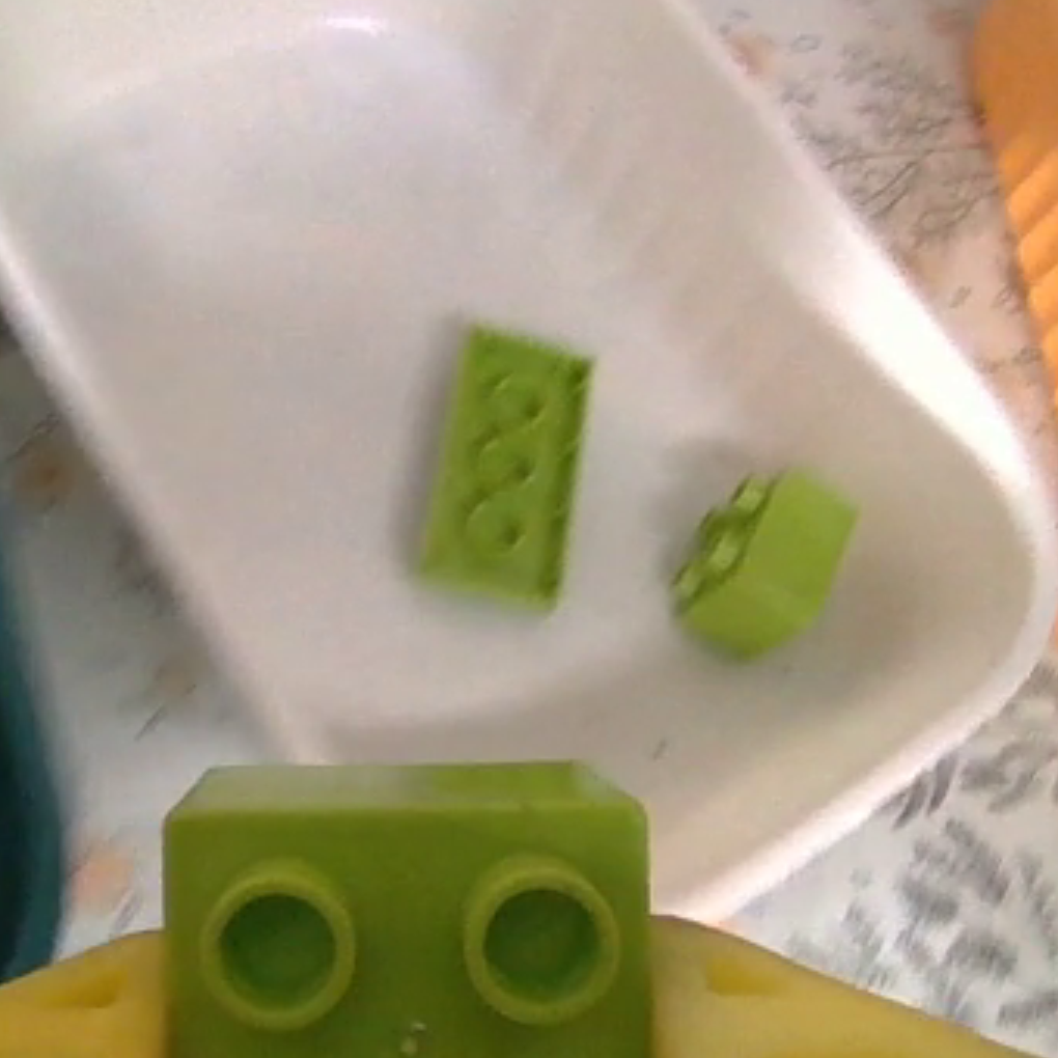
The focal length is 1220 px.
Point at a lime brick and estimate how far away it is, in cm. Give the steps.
Pixel: (409, 1019)
Edges: (167, 1031), (655, 1026)
Size in the image = √((655 − 167)² + (1031 − 1026)²) = 488 px
Physical size ≈ 3.0 cm
Distance from the camera = focal length × physical size ÷ size in the image = 1220 × 3.0 ÷ 488 = 7.5 cm
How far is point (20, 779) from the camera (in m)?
0.178
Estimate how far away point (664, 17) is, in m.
0.269
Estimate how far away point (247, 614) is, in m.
0.258
